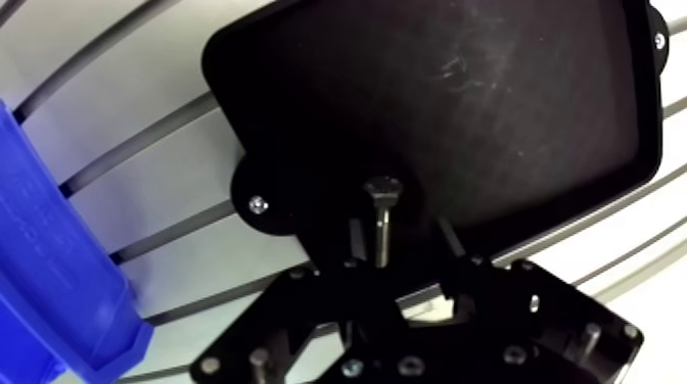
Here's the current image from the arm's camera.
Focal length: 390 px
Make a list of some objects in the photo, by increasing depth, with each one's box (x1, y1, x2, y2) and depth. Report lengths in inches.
- blue plastic bin: [0, 101, 152, 384], 6.0 in
- black plastic tray: [202, 0, 668, 255], 6.6 in
- metal hex bolt: [248, 195, 269, 214], 6.9 in

